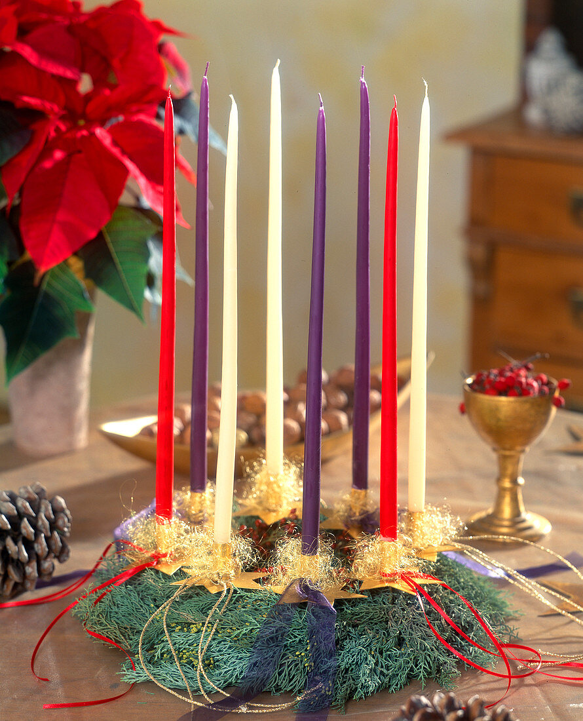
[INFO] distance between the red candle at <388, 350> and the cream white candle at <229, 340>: 97 mm
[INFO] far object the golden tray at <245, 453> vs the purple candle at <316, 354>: the golden tray
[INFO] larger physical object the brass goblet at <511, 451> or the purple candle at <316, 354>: the purple candle
